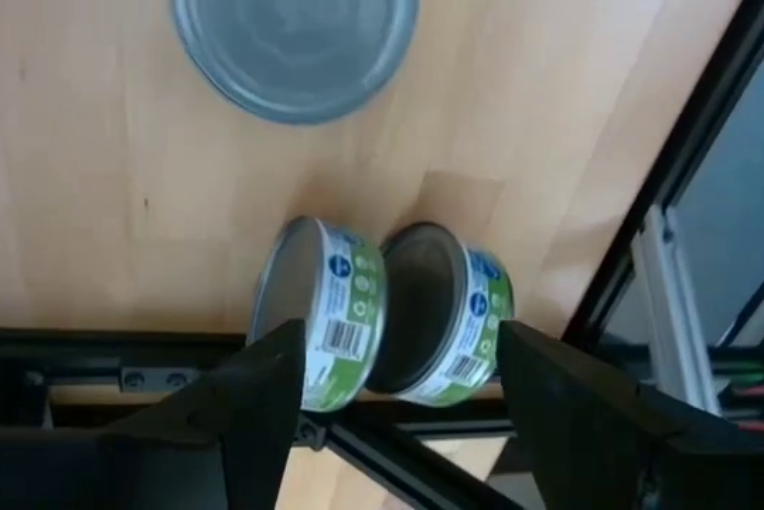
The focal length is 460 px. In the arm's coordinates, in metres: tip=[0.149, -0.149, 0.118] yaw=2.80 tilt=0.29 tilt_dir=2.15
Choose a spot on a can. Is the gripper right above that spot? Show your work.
Can: pixel (321, 285)
Spot straight below the gripper: (305, 167)
Offset right in the picture ≈ -0.005 m (as if seen from straight overhead; perspective puts the point's pixel right of the landing spot)
Offset up in the picture ≈ -0.025 m
Picture right, in the arm's axes = (cos(yaw), sin(yaw)) = (cos(2.80), sin(2.80)) = (-0.942, 0.335)
Picture up, in the arm's axes = (-sin(yaw), cos(yaw)) = (-0.335, -0.942)
Move = offset right · picture right + offset up · picture up = -0.005 · (-0.942, 0.335) + (-0.025) · (-0.335, -0.942) = (0.013, 0.022) m
Goal = tip + move = (0.149, -0.149) + (0.013, 0.022) = (0.162, -0.127) m
Distance to move = √(0.013² + 0.022²) = 0.026 m
Lined up (within 0.02 m)? 0.026 ≥ 0.02, so no
